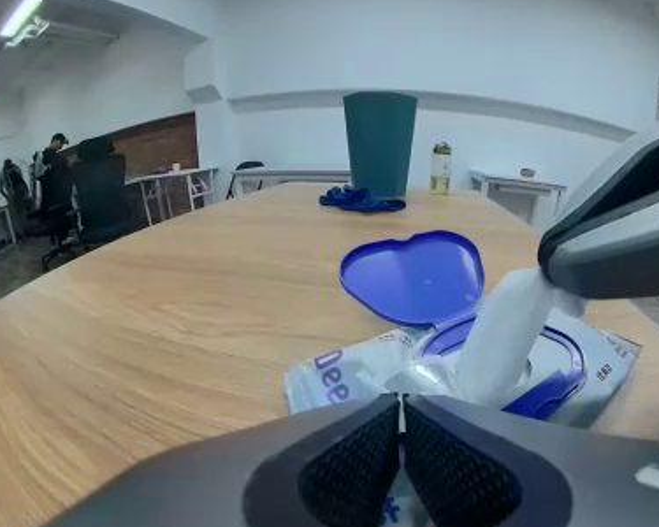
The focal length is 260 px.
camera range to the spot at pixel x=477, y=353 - 10.8cm
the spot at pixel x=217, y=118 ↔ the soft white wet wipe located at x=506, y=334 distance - 341.6cm
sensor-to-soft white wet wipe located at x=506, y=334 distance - 8.9cm
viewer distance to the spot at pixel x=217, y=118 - 276.8cm
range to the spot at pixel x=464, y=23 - 171.7cm
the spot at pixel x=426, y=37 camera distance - 189.2cm
